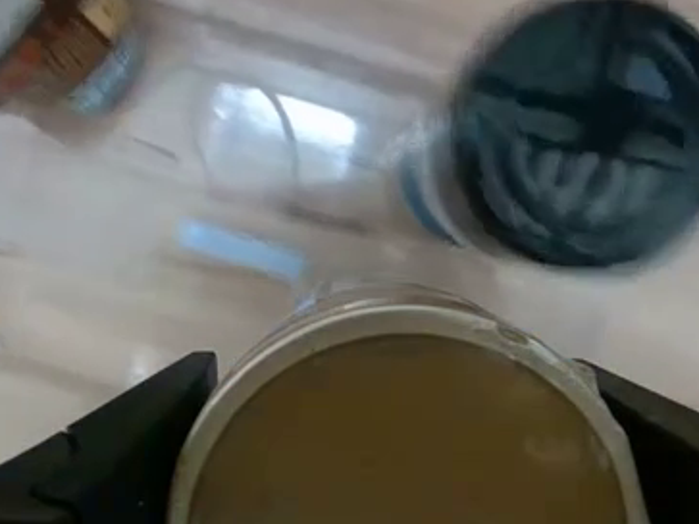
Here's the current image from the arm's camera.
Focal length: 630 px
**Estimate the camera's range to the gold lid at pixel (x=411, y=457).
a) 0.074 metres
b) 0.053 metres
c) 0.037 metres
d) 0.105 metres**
a

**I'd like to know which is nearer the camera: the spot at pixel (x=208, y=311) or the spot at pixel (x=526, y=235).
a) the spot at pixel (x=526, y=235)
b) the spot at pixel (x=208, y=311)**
a

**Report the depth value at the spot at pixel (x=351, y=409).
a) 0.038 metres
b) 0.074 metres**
b

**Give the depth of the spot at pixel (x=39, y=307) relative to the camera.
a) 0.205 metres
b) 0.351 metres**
a

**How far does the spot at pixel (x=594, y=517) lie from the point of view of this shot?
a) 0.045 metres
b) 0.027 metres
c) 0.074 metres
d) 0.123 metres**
c

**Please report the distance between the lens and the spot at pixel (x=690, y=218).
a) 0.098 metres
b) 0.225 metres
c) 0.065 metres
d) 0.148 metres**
a

